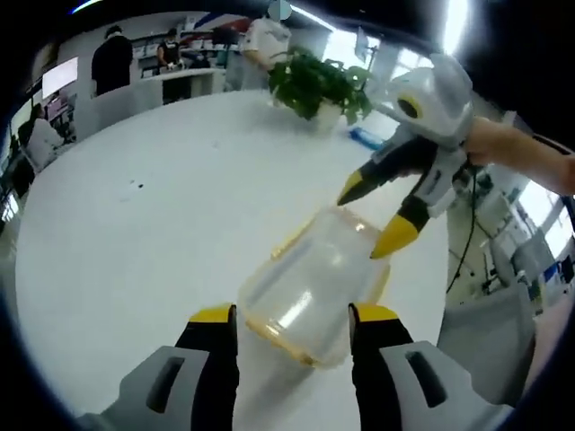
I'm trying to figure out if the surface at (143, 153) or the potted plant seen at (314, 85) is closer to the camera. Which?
the surface at (143, 153)
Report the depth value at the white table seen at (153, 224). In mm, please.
approx. 238 mm
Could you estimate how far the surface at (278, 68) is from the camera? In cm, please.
approx. 47.6 cm
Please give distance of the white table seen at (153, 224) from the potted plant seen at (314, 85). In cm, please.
approx. 53.4 cm
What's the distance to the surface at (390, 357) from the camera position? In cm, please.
approx. 4.7 cm
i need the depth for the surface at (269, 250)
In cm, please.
approx. 26.0 cm
